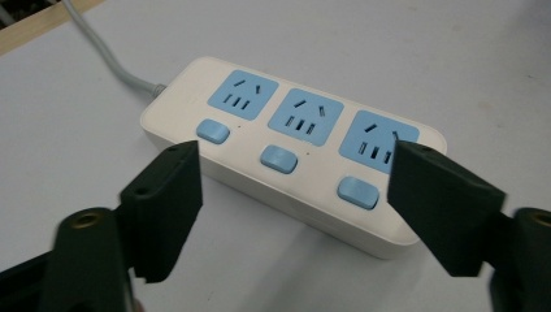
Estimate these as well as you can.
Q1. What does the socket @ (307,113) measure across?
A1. I'd put it at 1.3 inches.

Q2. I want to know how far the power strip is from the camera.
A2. Approximately 5.9 inches.

